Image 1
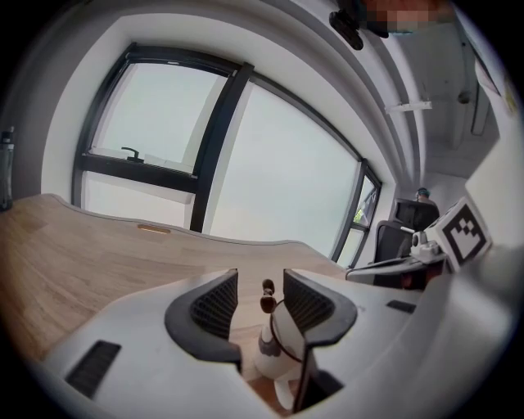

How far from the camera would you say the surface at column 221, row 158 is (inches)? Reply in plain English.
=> Estimated at 29.3 inches.
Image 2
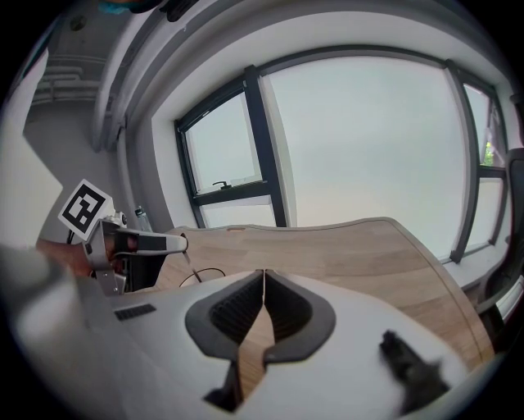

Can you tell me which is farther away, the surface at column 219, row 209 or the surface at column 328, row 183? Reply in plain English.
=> Farther: the surface at column 219, row 209
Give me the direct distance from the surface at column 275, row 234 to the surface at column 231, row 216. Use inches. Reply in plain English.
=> That's roughly 29.8 inches.
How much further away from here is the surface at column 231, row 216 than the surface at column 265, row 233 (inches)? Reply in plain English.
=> The gap is 25.1 inches.
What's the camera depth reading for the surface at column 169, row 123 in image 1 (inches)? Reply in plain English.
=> About 22.1 inches.
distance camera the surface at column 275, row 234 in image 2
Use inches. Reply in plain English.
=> Close to 18.2 inches.
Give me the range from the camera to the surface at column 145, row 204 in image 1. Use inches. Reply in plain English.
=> 23.6 inches.
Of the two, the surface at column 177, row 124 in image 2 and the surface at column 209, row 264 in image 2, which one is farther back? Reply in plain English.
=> The surface at column 177, row 124 in image 2.
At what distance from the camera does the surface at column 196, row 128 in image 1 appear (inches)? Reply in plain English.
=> Somewhere near 25.0 inches.
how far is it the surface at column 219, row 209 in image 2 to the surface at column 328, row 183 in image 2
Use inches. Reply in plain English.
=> That's roughly 38.0 inches.
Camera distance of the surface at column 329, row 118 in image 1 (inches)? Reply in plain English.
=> 35.5 inches from the camera.
